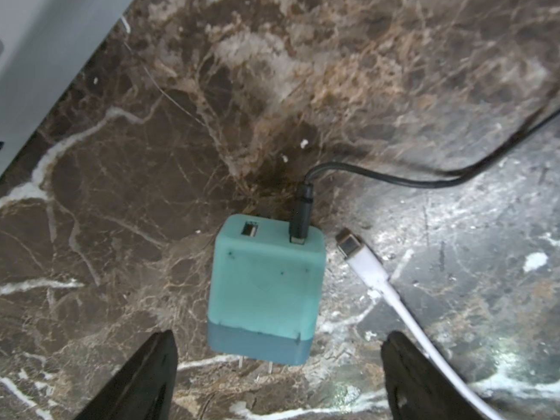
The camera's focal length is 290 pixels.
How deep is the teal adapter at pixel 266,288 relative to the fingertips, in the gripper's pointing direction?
0.6 inches forward.
